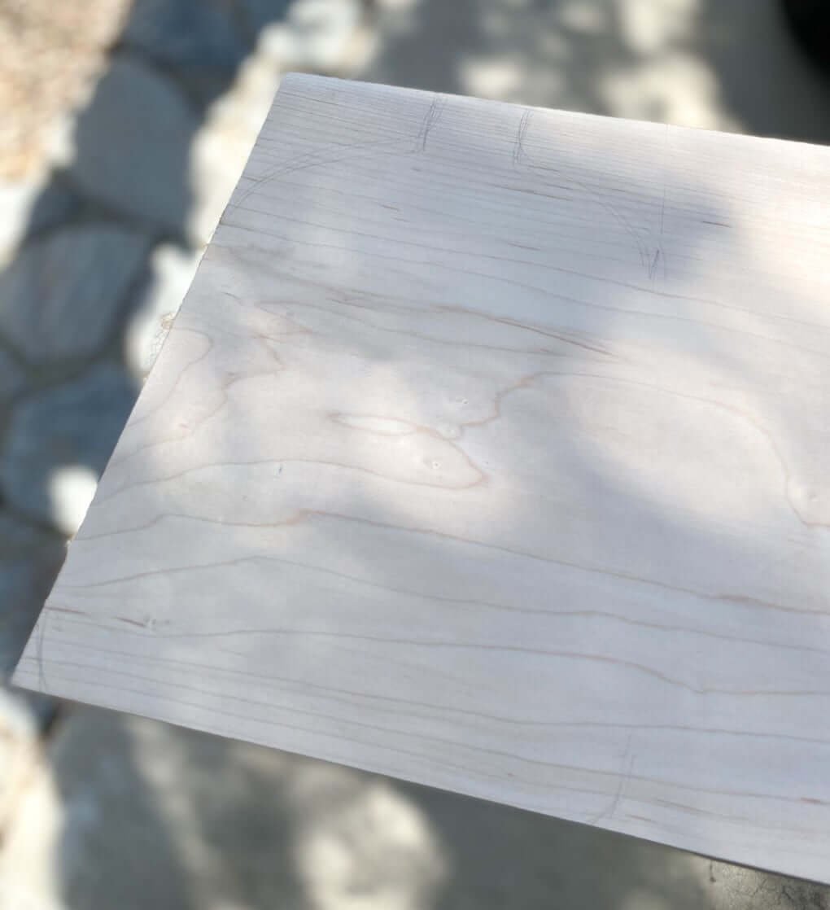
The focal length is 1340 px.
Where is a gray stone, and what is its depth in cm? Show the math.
Pixel: (137, 146)
Opposite edges: (118, 56), (153, 228)
Apparent size = sqrt((153 - 118)^2 + (228 - 56)^2) = 176 px
Physical size: about 25.0 cm
Distance = focal length * physical size / apparent size = 1340 * 25.0 / 176 = 190.3 cm
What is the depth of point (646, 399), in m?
1.171
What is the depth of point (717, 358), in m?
1.178
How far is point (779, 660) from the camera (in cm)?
110.7
